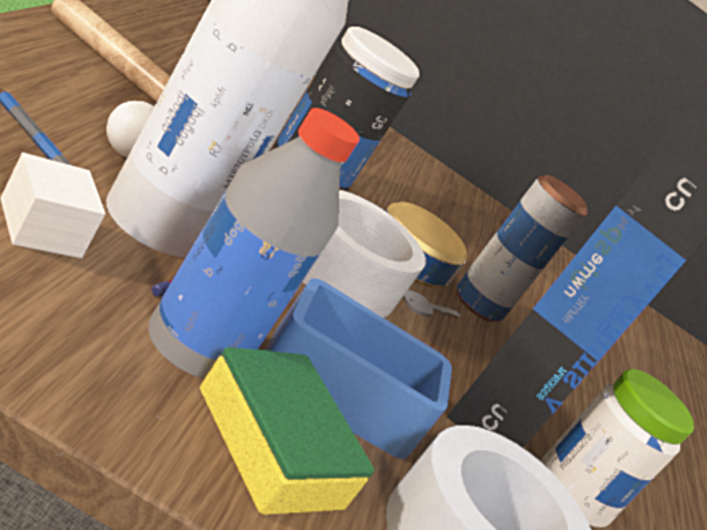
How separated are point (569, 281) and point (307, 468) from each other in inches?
8.92

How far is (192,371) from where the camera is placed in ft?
1.771

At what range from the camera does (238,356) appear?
0.519 metres

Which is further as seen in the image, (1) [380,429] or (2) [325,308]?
(2) [325,308]

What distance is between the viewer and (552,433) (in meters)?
0.724

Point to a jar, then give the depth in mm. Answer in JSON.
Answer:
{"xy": [357, 93], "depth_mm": 799}

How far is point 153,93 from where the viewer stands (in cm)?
80.1

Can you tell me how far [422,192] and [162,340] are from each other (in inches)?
20.39

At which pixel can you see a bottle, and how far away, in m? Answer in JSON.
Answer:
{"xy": [254, 248], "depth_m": 0.502}

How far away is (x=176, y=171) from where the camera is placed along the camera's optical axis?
60.0cm

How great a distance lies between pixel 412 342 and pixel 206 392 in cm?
15.4

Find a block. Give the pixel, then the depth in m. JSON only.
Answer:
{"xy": [52, 206], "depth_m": 0.543}

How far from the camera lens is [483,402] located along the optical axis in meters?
0.641

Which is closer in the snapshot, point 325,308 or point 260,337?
point 260,337

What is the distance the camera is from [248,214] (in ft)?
1.636

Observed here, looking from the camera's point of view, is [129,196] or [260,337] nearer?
[260,337]

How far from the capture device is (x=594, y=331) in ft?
1.963

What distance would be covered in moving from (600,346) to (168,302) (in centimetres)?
27.6

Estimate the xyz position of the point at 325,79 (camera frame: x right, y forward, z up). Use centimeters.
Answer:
(-2.4, 81.3, 16.1)

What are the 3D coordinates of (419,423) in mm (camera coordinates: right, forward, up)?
(41, 570, -98)
